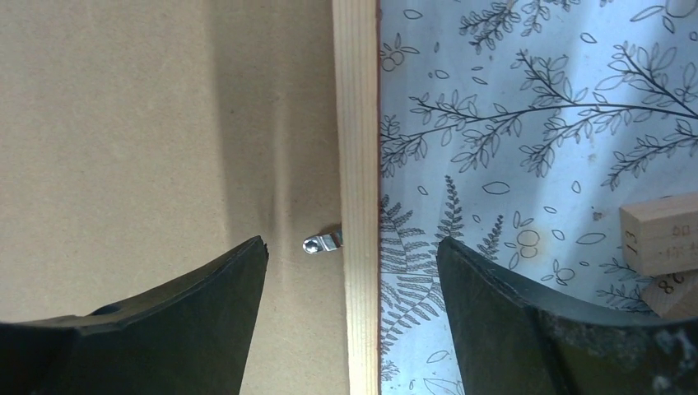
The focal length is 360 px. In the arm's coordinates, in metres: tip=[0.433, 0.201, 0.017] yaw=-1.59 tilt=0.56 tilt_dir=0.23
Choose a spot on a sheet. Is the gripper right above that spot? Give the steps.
Sheet: pixel (539, 90)
Where the gripper would land: (353, 236)
Gap right in the image ~ 0.069 m
Gap up in the image ~ 0.062 m
Image right, in the arm's axes = (cos(yaw), sin(yaw)) = (cos(-1.59), sin(-1.59)) = (-0.019, -1.000)
Image up, in the arm's axes = (-sin(yaw), cos(yaw)) = (1.000, -0.019)
Move = gap right * image right + gap up * image up = 0.069 * (-0.019, -1.000) + 0.062 * (1.000, -0.019) = (0.061, -0.070) m
Target = tip + move = (0.433, 0.201) + (0.061, -0.070) = (0.494, 0.131) m
Distance to move = sqrt(0.061**2 + (-0.070)**2) = 0.093 m
Lined up (within 0.02 m)? 0.093 >= 0.02, so no
